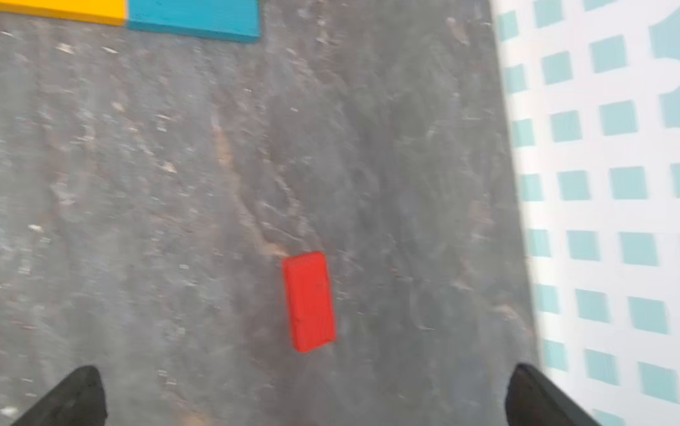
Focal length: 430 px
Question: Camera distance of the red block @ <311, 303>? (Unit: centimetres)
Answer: 32.5 cm

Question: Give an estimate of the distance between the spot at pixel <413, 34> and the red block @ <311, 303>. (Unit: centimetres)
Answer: 25.9 cm

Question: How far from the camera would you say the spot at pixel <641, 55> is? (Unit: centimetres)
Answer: 42.9 cm

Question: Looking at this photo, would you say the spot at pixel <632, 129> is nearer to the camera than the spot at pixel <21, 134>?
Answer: no

